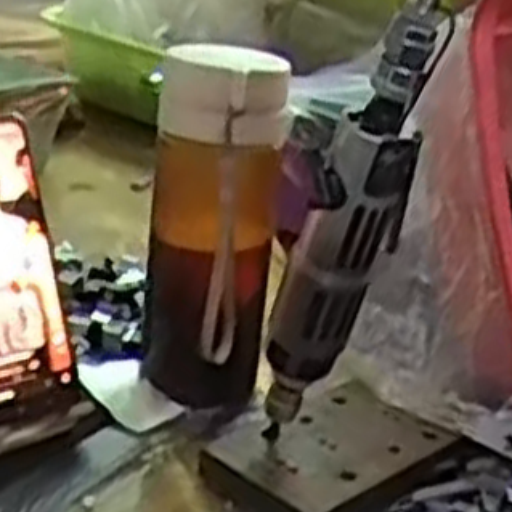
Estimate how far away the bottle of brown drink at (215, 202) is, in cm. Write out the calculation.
Edges: (229, 45), (204, 408)
Physical size ≈ 20.5 cm
Size in the image = √((229 - 204)² + (408 - 45)²) = 364 px
Focal length ≈ 1200 px
Distance = focal length · physical size / size in the image = 1200 · 20.5 / 364 = 67.6 cm
